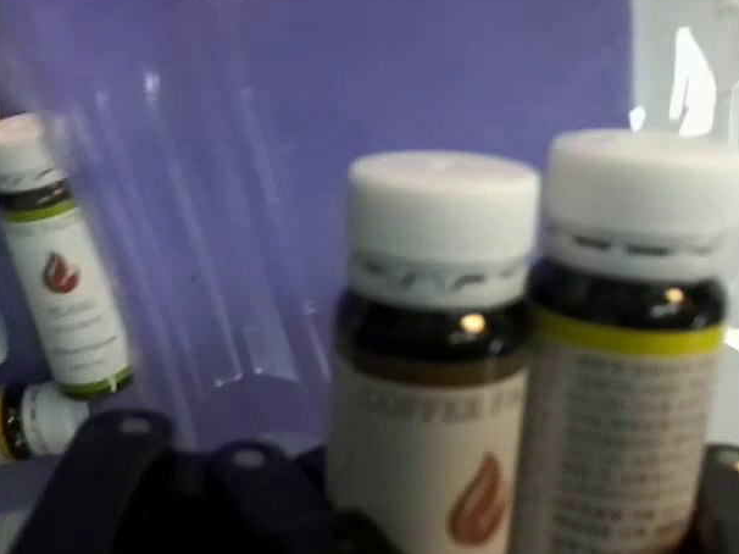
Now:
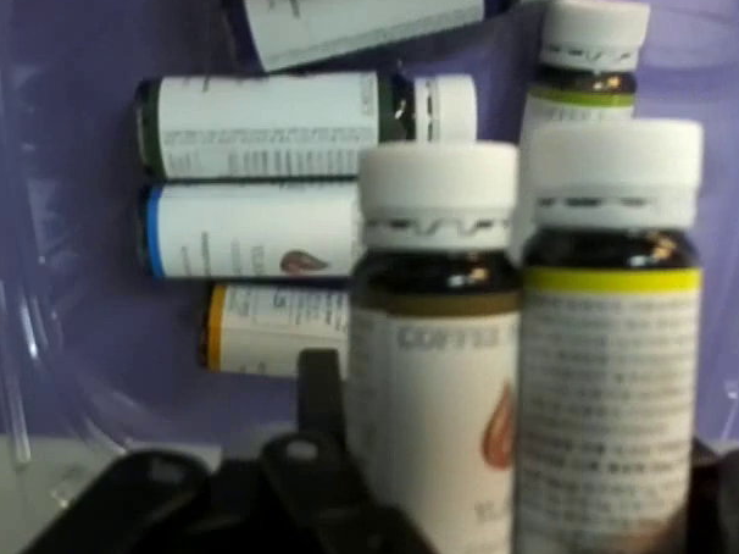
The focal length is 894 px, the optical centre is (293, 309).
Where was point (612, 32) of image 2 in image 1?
[25, 156]
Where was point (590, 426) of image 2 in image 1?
moved
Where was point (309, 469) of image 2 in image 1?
on the gripper
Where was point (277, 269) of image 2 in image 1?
out of view
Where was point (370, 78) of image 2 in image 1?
out of view
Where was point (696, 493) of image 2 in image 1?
on the gripper
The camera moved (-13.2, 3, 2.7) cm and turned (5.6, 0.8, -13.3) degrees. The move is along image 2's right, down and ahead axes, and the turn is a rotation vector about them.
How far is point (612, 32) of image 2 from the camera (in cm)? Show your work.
In image 1: (25, 156)
Lens distortion: small
Without the rotation = (25, 156) rotated by (-5.6, -0.8, 13.3) degrees = (48, 185)
Disparity in x = 48 - 612 = -564 px
Pixels from centre = 48 - 293 = -245 px
Depth = (focal length * move right - pixels from centre * move ahead) / disparity = (894 * (-13.2) - (-245) * 2.7) / (-564) = (-11800.8 - (-661.5)) / (-564) = -11139.3 / (-564) = 19.8 cm
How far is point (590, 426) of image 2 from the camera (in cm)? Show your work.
In image 1: it moved, so can't triangulate
Estimated depth ≈ 11.7 cm
